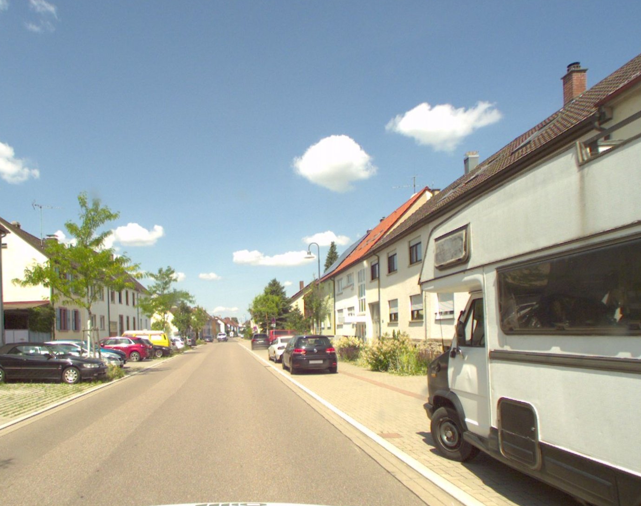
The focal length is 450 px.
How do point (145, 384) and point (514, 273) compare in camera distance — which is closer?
point (514, 273)

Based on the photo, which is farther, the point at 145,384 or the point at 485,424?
the point at 145,384

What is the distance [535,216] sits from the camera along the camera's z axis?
390 centimetres

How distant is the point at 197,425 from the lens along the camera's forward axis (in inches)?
271

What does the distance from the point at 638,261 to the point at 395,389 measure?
9.38 meters

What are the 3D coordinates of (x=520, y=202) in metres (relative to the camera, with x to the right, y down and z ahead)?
(1.50, -0.35, 4.07)

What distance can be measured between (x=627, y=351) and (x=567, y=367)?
49 centimetres

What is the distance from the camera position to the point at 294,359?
54.1 ft

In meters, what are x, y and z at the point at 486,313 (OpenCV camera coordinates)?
(1.45, 0.57, 4.49)

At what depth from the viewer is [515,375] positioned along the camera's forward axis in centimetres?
402

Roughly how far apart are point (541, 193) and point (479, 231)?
0.83 meters

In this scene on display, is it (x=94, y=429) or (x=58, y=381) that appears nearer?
(x=94, y=429)

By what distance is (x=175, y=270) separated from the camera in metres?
36.4

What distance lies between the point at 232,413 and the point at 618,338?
6.63 meters

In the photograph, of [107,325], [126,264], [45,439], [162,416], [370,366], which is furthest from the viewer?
[107,325]

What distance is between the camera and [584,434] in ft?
10.8

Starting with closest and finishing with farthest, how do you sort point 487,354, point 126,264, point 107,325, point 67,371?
1. point 487,354
2. point 67,371
3. point 126,264
4. point 107,325

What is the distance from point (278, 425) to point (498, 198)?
15.5 feet

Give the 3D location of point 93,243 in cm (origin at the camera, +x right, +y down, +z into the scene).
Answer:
(-909, -50, 1691)

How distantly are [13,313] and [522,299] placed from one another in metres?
26.2

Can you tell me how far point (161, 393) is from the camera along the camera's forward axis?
1109 centimetres

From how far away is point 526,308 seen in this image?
4.29 m

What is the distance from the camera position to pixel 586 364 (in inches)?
130
